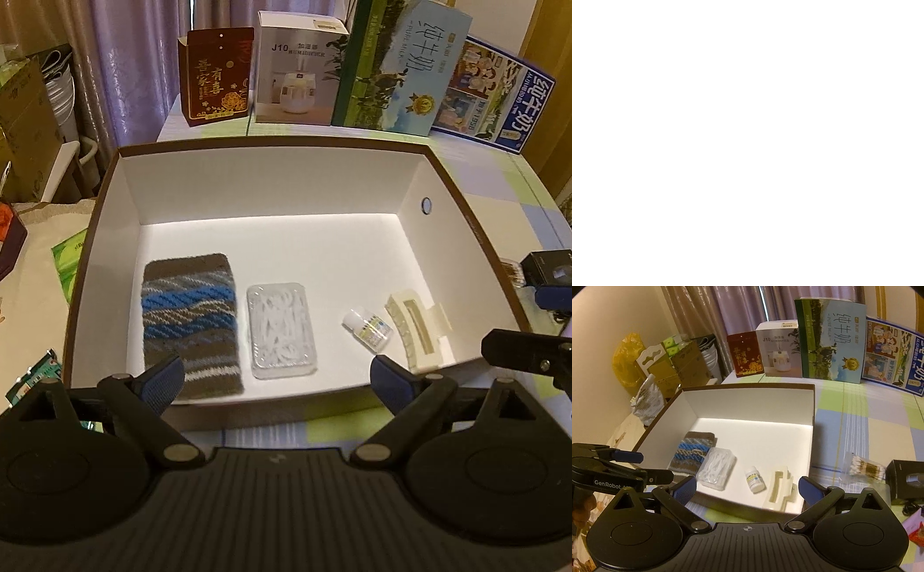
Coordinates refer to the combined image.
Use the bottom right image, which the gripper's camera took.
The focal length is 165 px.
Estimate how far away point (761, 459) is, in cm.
34.6
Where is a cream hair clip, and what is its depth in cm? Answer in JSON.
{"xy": [779, 491], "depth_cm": 28.2}
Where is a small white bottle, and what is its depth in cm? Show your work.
Pixel: (756, 478)
Edges: (749, 468), (759, 492)
Size in pixels = sqrt((759 - 749)**2 + (492 - 468)**2) = 26 px
Actual size ~ 4.8 cm
Distance = focal length * actual size / size in pixels = 165 * 4.8 / 26 = 30.5 cm
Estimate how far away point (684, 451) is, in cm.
38.0
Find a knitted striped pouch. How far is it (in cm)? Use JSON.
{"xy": [693, 455], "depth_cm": 35.7}
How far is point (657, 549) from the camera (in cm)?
3.9
